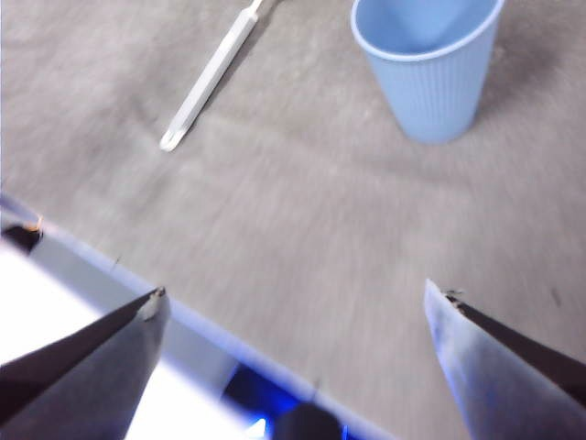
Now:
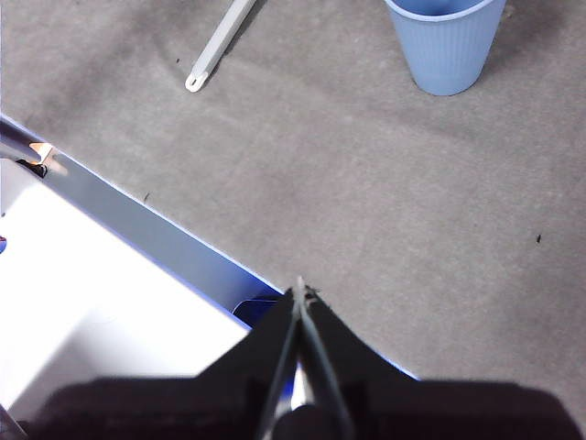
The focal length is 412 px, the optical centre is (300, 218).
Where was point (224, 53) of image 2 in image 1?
[202, 110]
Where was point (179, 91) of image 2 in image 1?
[154, 150]
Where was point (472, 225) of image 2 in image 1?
[479, 287]
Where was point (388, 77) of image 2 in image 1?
[373, 126]
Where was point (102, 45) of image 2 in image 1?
[80, 107]
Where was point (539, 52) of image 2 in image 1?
[535, 94]
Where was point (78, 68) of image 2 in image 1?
[55, 130]
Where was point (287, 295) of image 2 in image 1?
on the gripper
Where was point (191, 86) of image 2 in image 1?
[168, 144]
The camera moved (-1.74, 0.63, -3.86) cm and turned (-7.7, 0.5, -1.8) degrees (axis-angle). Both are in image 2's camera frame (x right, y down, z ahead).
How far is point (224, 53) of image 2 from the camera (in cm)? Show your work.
Same point in image 1: (202, 110)
Lens distortion: small
With the camera's turn undone = (202, 110) rotated by (7.7, -0.5, 1.8) degrees = (198, 45)
Shift in x = 198 - 224 = -26 px
Pixels from centre = 198 - 300 = -102 px
Depth = (focal length × move right - pixels from centre × move ahead) / shift = (412 × (-1.74) - (-102) × (-3.86)) / (-26) = (-716.88 - 393.72) / (-26) = -1110.6 / (-26) = 42.7 cm
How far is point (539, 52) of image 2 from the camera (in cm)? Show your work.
Same point in image 1: (535, 94)
Lens distortion: small
With the camera's turn undone = (535, 94) rotated by (7.7, -0.5, 1.8) degrees = (547, 39)
Shift in y = 39 - 52 = -13 px
Pixels from centre = 39 - 218 = -179 px
Depth = (focal length × move down - pixels from centre × move ahead) / shift = (412 × 0.63 - (-179) × (-3.86)) / (-13) = (259.56 - 690.94) / (-13) = -431.38 / (-13) = 33.2 cm
